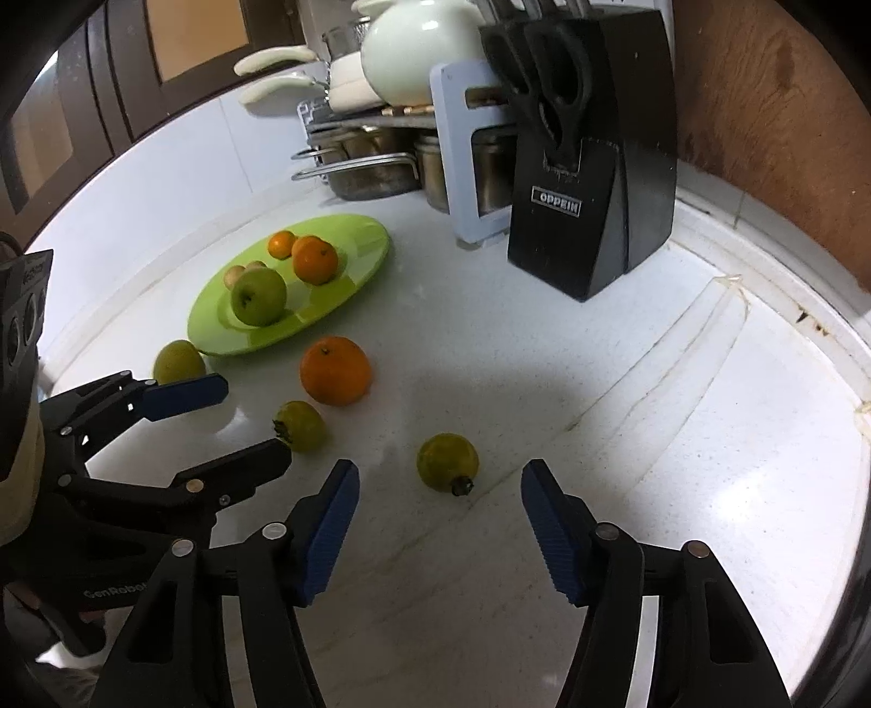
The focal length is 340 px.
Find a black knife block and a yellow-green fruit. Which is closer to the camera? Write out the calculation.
Black knife block: pixel (606, 202), depth: about 17.3 cm
Yellow-green fruit: pixel (446, 458), depth: about 14.8 cm
Compare the depths: 14.8 < 17.3
Closer: yellow-green fruit
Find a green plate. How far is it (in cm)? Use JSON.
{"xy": [361, 242], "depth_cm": 31.2}
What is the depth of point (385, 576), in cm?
13.6
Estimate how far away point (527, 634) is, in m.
0.110
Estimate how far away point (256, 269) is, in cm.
23.5
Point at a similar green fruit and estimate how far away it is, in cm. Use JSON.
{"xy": [300, 426], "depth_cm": 16.8}
